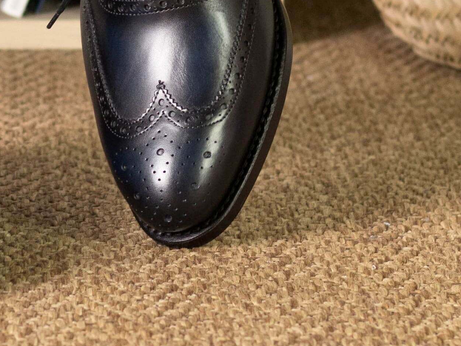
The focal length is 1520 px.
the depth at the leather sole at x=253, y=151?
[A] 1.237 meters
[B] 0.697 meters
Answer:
B
